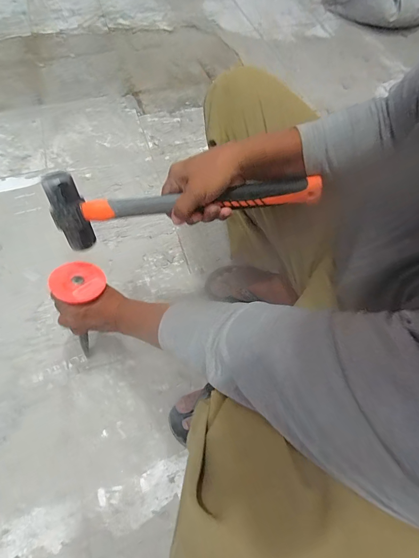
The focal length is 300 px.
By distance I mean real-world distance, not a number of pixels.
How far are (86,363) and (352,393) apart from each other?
1.893 feet

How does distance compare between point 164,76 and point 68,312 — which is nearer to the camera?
point 68,312

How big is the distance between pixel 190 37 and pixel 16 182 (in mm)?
969

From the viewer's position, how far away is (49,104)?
0.979 metres

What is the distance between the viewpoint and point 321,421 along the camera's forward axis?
0.526 ft

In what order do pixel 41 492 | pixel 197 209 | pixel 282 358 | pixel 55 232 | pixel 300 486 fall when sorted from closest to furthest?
pixel 300 486 < pixel 282 358 < pixel 197 209 < pixel 41 492 < pixel 55 232

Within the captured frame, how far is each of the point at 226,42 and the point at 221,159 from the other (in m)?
1.221

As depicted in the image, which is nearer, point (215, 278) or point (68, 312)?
point (68, 312)

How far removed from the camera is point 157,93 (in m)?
1.054

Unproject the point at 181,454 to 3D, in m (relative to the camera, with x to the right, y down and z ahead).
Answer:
(-0.051, 0.322, 0.543)

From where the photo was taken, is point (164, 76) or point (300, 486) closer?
point (300, 486)

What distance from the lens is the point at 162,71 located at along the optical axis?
44.03 inches

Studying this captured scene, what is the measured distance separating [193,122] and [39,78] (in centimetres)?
59.5

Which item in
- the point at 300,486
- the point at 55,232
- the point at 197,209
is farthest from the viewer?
the point at 55,232

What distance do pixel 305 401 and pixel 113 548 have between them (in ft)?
1.699

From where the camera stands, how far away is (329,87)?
1.131 m

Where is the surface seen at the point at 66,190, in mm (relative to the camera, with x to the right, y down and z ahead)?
(-186, -115, 386)

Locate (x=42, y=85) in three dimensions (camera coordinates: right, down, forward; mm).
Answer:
(-580, -675, 1033)

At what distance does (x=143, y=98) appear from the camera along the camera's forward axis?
1032mm

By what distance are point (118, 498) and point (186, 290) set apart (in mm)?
409

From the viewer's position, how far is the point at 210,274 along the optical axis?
2.295 feet

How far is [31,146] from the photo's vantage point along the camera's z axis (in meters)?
0.891

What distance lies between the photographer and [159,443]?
0.554 meters
